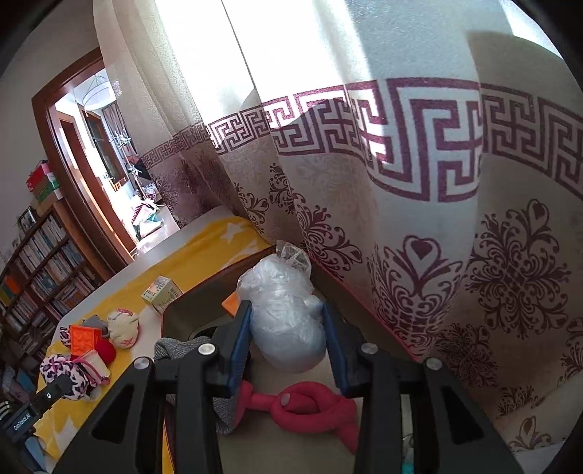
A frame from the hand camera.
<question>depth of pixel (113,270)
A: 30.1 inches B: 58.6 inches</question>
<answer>B</answer>
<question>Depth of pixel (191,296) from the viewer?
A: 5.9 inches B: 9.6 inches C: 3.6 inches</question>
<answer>B</answer>
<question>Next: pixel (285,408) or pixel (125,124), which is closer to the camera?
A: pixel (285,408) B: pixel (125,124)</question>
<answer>A</answer>
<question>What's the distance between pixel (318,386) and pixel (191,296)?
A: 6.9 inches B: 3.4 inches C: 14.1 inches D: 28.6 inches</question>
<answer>A</answer>
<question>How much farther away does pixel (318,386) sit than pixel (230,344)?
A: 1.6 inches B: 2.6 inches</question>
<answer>B</answer>
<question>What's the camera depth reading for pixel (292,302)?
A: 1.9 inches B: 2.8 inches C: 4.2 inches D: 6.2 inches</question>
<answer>C</answer>
